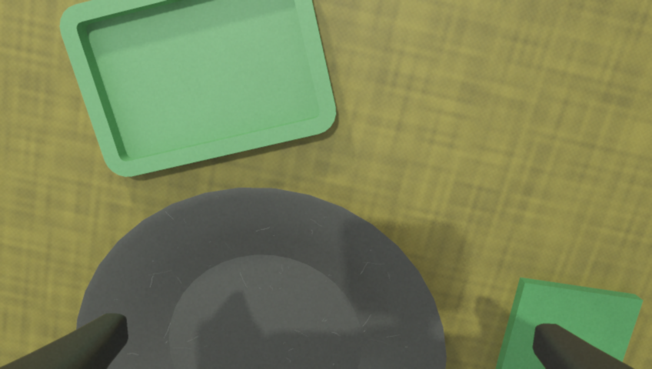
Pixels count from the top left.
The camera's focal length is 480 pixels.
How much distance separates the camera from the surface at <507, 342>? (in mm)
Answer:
It's 219 mm away.
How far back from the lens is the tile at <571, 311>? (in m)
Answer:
I'd say 0.214 m.
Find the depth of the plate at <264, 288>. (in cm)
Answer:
21.5 cm from the camera.
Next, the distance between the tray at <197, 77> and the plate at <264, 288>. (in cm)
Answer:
It comes to 9.6 cm.
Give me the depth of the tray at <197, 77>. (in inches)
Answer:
The depth is 7.7 in.
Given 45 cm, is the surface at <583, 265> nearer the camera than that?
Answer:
Yep
